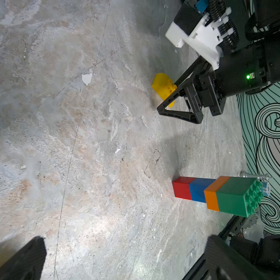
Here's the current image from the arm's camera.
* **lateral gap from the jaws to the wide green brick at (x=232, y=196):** 15.9 centimetres to the right
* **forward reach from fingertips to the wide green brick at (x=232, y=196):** 12.2 centimetres
